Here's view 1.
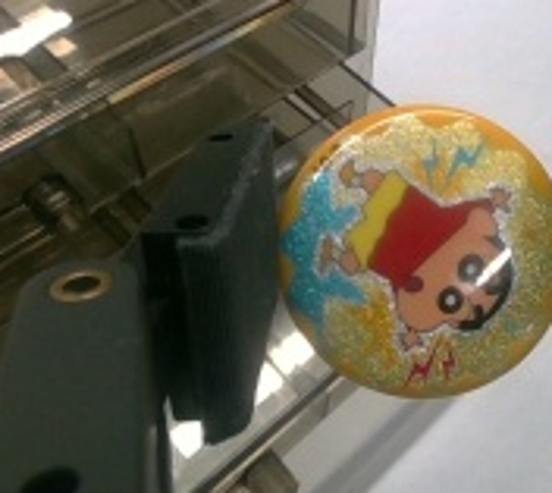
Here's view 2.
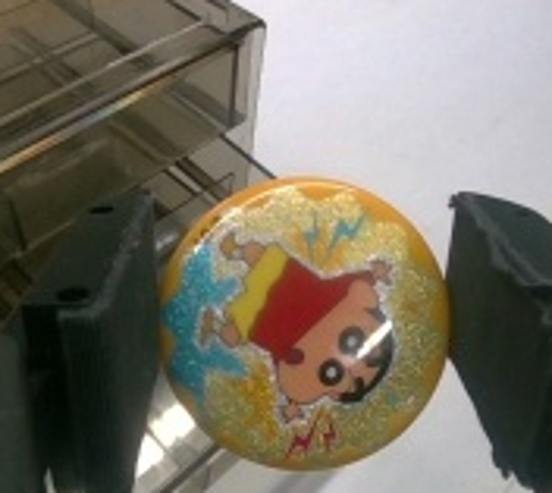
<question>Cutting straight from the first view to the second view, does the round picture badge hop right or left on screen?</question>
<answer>left</answer>
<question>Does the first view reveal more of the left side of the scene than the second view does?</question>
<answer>yes</answer>
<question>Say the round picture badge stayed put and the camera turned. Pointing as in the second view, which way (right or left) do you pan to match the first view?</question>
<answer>left</answer>
